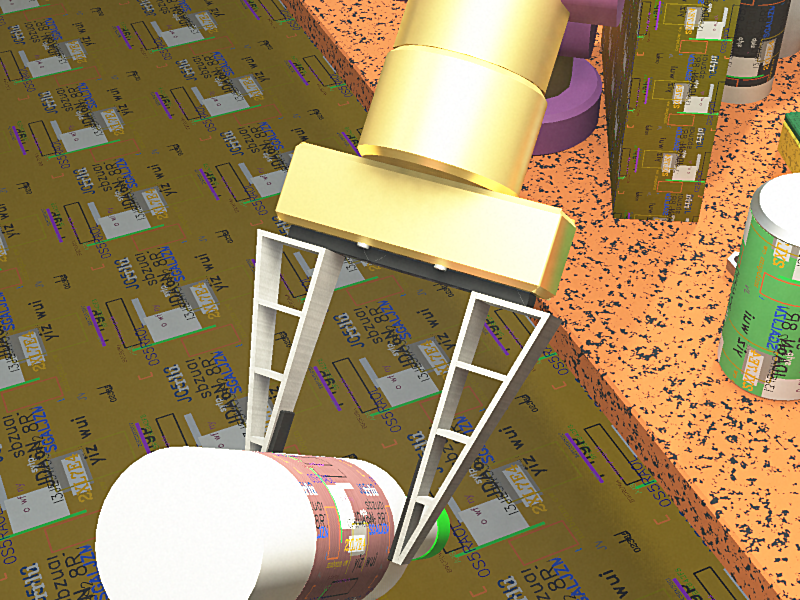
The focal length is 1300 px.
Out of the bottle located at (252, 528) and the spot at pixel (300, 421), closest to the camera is the bottle located at (252, 528).
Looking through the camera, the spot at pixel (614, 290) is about 835mm away.
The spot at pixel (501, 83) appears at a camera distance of 492mm.
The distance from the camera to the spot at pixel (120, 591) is 414mm.
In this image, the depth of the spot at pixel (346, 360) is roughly 2014mm.
